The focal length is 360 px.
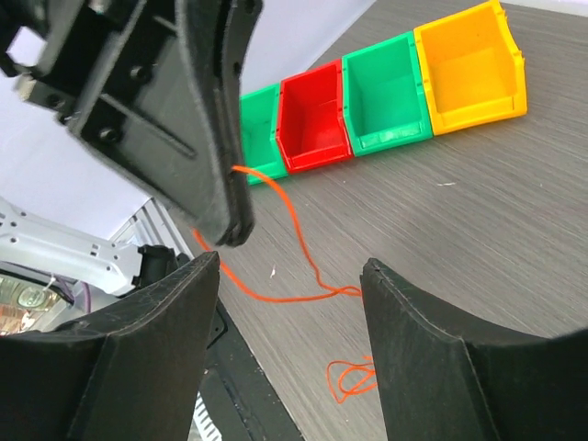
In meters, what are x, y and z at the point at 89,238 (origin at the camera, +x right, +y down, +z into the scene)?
(-0.267, 0.024, 0.464)

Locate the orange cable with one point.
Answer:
(311, 262)

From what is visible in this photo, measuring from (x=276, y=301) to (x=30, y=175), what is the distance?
525 mm

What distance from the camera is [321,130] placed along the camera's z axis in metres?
0.67

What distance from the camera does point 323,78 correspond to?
646 millimetres

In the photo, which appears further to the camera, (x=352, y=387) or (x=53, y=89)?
(x=352, y=387)

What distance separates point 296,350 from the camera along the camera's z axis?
1.649 feet

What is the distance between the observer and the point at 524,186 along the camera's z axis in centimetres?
45.8

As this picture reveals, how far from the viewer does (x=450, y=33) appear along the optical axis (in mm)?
557

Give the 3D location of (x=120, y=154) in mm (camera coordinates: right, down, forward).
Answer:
(-76, -28, 156)

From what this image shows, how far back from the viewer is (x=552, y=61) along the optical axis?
1.703 ft

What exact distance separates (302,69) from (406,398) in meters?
0.83

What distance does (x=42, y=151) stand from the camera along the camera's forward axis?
25.85 inches

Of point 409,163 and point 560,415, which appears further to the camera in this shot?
point 409,163

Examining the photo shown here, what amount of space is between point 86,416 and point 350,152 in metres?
0.54

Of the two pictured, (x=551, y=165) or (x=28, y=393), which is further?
(x=551, y=165)

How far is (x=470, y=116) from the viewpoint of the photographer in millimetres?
496

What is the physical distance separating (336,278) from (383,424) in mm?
193
